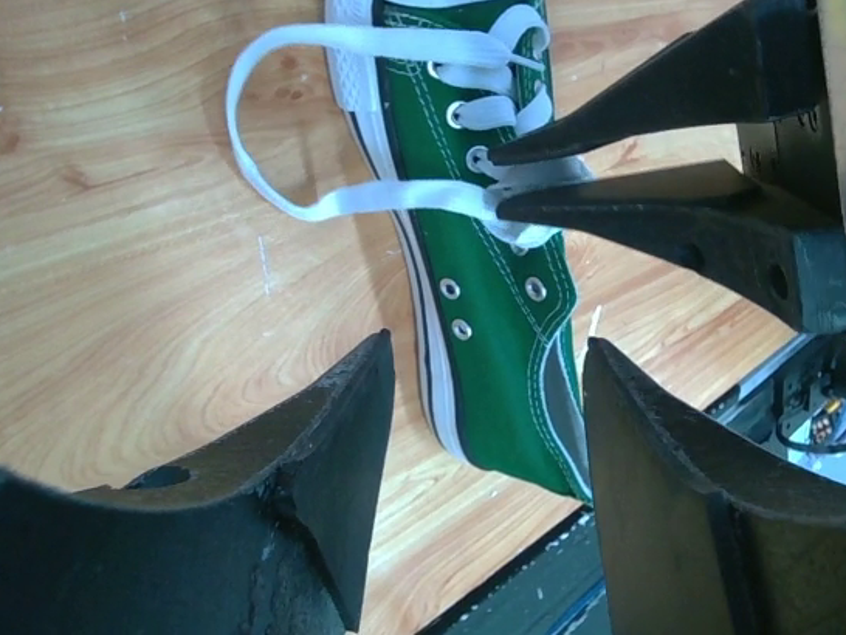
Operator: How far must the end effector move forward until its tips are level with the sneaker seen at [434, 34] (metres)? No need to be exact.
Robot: Around 0.12 m
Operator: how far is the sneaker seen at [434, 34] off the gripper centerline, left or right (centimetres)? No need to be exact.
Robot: 2 cm to the left
